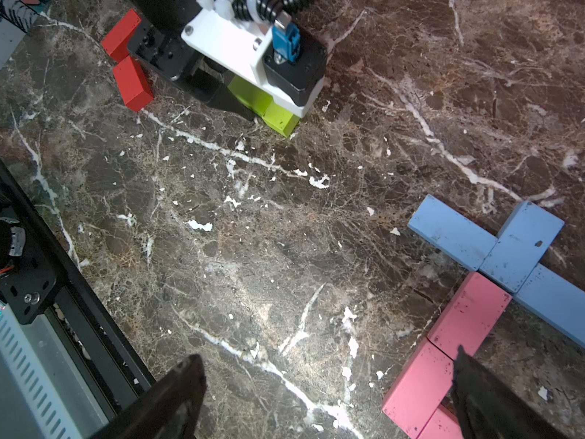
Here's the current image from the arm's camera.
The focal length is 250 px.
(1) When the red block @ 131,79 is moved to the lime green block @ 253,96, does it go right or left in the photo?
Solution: Right
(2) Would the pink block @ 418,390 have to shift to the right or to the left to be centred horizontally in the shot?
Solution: Left
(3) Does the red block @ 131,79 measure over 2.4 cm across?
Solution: Yes
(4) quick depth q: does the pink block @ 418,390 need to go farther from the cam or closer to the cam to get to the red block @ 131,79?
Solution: Farther
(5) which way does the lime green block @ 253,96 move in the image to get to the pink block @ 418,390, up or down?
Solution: Down
